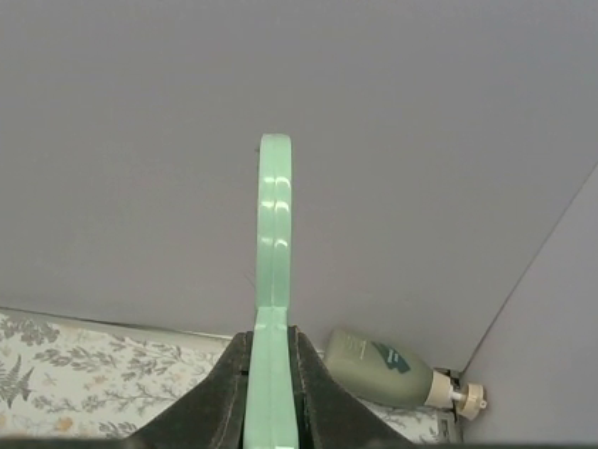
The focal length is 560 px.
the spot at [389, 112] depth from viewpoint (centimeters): 55
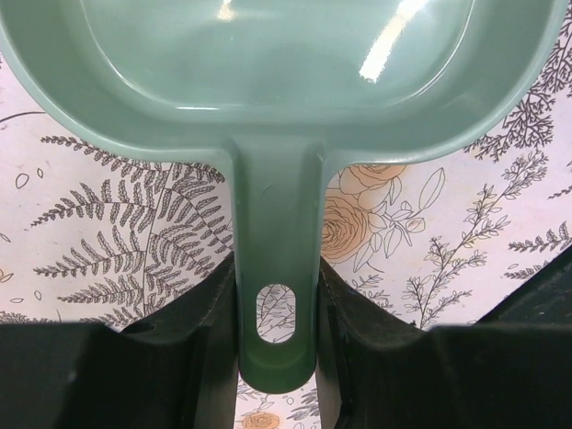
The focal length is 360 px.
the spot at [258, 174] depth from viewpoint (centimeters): 10
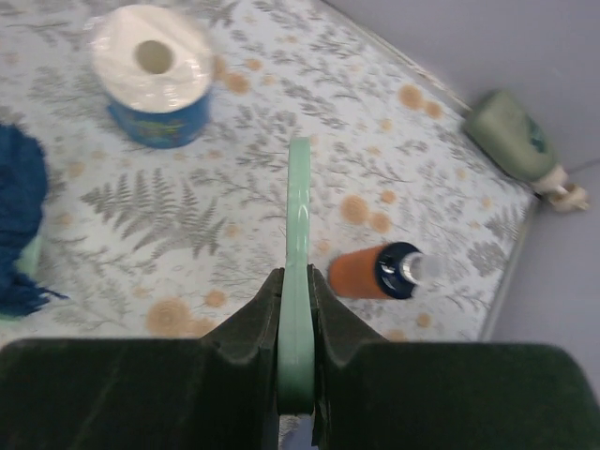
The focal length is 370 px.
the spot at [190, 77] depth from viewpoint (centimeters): 34
